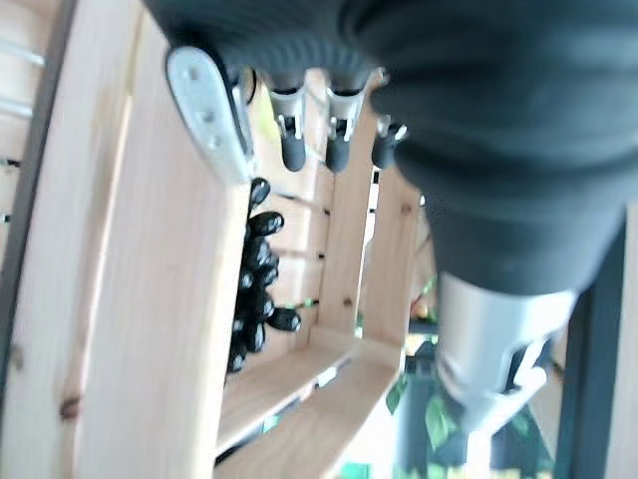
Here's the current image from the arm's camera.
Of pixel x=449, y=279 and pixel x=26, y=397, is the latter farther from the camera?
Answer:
Yes
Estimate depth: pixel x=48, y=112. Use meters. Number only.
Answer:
0.132
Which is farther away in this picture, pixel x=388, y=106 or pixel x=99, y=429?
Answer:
pixel x=99, y=429
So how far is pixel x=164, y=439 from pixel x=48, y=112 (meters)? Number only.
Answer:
0.145
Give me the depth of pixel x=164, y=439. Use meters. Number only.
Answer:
0.124
